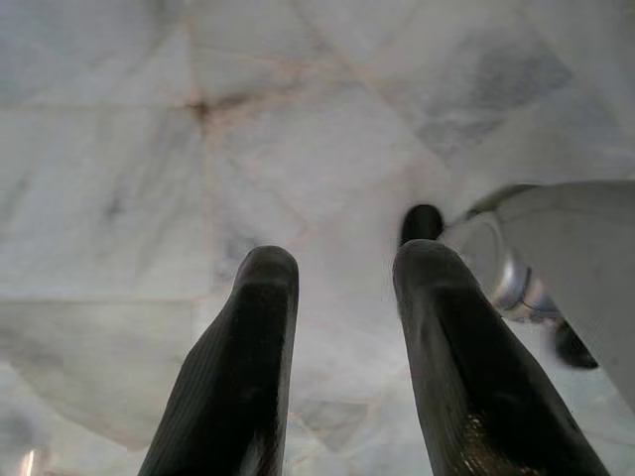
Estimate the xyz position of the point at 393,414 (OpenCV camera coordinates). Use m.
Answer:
(0.120, 0.293, 0.662)

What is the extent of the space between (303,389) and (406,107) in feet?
1.588

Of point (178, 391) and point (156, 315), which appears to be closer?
point (178, 391)

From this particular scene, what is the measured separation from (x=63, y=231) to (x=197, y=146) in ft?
0.850

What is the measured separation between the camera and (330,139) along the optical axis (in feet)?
2.108

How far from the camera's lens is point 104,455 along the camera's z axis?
66.8 cm

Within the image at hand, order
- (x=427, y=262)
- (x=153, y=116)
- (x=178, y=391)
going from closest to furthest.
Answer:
(x=178, y=391), (x=427, y=262), (x=153, y=116)

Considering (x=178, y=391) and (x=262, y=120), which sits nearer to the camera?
(x=178, y=391)

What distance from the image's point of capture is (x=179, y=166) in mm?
641

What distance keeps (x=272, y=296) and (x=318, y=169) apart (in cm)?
58.2

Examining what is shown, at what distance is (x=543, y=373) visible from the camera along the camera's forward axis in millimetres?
65

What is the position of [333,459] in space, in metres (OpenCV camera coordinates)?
(0.022, 0.369, 0.661)

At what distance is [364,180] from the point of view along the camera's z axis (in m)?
0.646

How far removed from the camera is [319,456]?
660 mm

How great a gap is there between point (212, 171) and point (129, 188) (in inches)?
5.39

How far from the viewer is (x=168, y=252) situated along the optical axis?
2.127 ft

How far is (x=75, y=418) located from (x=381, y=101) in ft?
2.369

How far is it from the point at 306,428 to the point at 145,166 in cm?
49.8

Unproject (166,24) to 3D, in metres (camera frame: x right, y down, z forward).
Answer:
(-0.245, -0.337, 0.637)

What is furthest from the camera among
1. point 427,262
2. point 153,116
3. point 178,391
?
point 153,116

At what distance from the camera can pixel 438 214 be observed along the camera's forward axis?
2.117 ft

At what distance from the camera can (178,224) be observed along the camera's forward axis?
646mm

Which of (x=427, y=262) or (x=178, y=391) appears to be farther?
(x=427, y=262)
